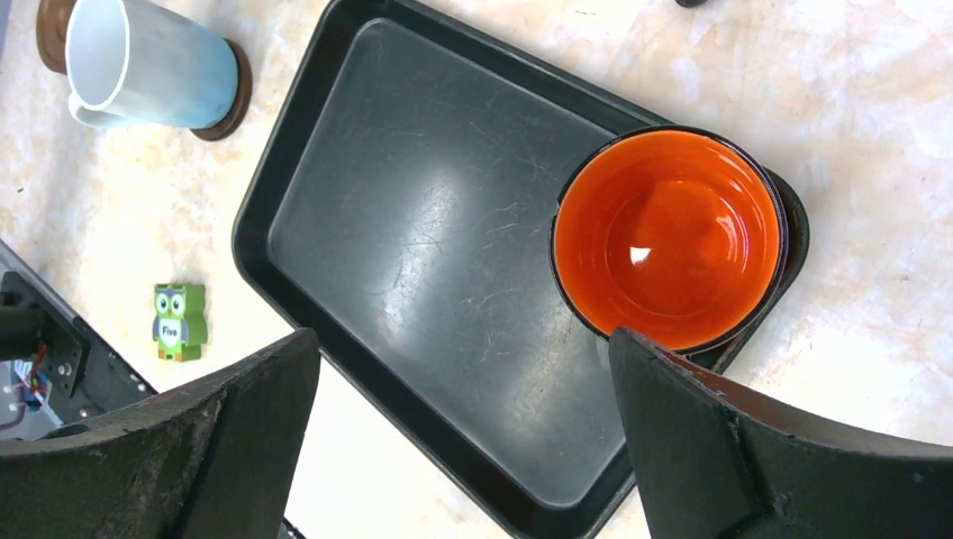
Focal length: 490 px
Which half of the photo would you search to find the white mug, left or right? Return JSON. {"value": "left"}
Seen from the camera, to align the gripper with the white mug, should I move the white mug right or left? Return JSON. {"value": "right"}
